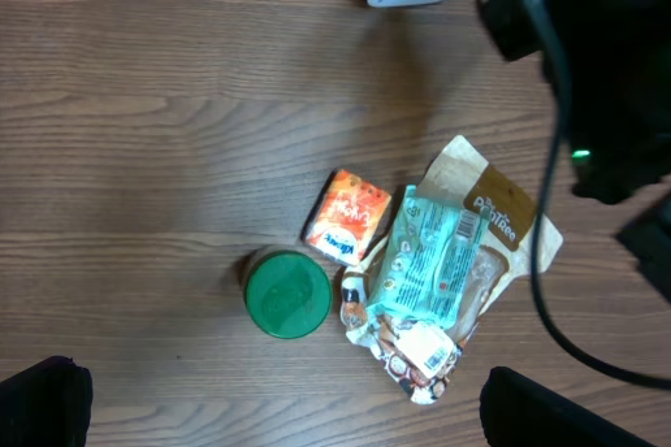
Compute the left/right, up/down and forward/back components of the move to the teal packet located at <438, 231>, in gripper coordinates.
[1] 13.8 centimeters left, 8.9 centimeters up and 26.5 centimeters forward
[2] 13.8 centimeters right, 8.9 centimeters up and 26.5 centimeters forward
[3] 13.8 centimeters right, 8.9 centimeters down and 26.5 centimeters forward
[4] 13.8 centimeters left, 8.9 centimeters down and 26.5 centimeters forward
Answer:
3
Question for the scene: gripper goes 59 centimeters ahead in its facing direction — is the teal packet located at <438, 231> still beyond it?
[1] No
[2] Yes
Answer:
1
